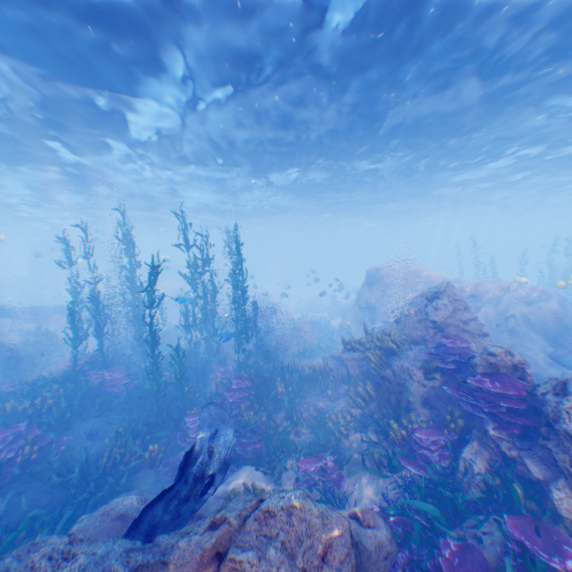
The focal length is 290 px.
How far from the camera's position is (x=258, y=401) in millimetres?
10454

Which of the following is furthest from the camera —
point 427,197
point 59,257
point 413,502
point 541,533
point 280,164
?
point 59,257

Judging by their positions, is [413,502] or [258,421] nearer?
[413,502]

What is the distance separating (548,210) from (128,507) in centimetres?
6003

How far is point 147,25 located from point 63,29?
2.45 metres

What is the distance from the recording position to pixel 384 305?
19.2 meters

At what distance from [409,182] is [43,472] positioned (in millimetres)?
28971

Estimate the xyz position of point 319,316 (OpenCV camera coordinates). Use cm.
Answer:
(370, 339, 3192)

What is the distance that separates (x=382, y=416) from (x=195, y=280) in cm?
1011

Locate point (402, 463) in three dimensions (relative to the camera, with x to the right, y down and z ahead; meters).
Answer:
(2.80, 4.28, 6.95)

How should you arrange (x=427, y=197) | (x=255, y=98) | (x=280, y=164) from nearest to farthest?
(x=255, y=98)
(x=280, y=164)
(x=427, y=197)

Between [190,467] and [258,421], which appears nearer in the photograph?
[190,467]

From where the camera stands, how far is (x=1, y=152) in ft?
53.7

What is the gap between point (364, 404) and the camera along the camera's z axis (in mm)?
9470

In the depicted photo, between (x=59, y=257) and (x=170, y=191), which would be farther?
(x=59, y=257)

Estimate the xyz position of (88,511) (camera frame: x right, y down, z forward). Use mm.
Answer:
(-4887, 5581, 7164)

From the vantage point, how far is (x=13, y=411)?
950 centimetres

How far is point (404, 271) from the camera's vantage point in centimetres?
1936

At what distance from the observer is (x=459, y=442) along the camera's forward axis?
272 inches

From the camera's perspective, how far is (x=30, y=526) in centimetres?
689

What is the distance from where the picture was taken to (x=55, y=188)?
23.4 meters

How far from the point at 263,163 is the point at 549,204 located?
138ft

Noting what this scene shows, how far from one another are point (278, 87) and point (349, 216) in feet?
106
